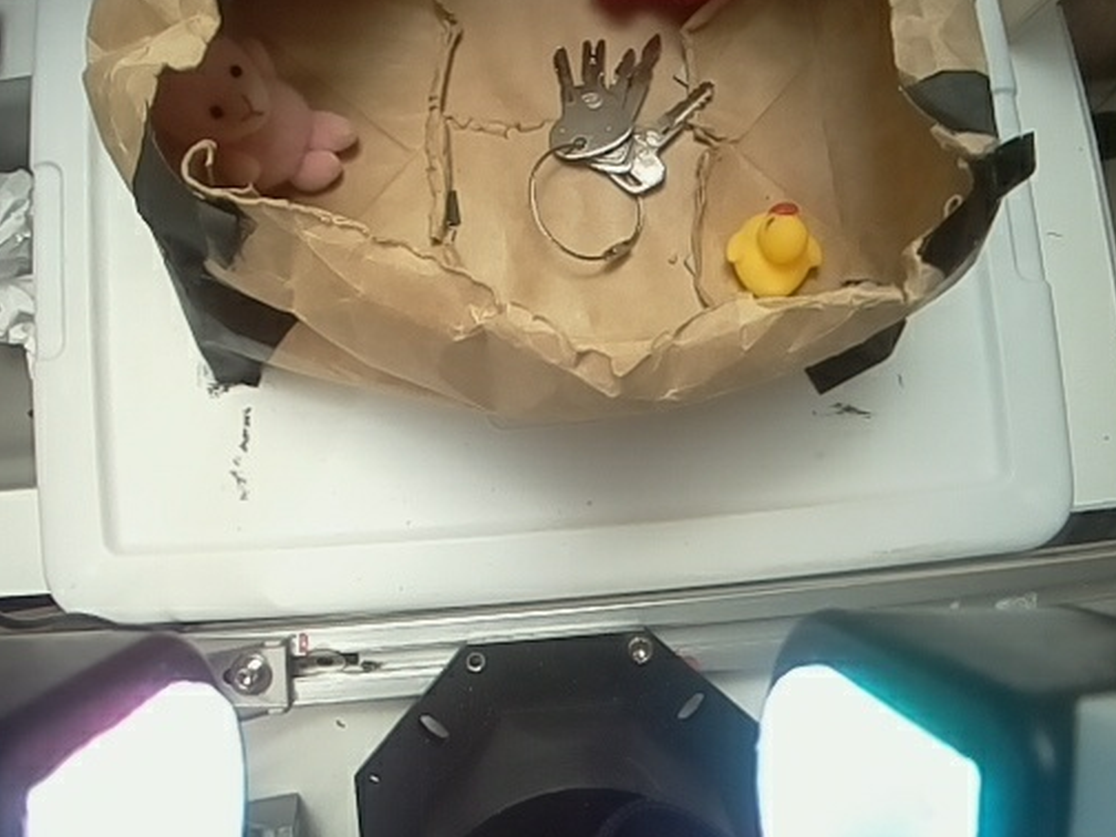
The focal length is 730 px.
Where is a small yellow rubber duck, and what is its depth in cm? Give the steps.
Location: (776, 251)
Edges: (737, 276), (809, 233)
Apparent size = sqrt((809 - 737)^2 + (276 - 233)^2) = 84 px
True size ≈ 2.9 cm
Depth = focal length * true size / apparent size = 730 * 2.9 / 84 = 25.2 cm
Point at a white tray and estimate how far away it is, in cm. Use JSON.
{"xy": [293, 494], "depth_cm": 28.9}
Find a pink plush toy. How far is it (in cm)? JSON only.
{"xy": [229, 100], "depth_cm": 24.6}
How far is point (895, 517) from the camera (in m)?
0.277
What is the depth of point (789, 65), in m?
0.289
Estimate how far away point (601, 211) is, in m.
0.293
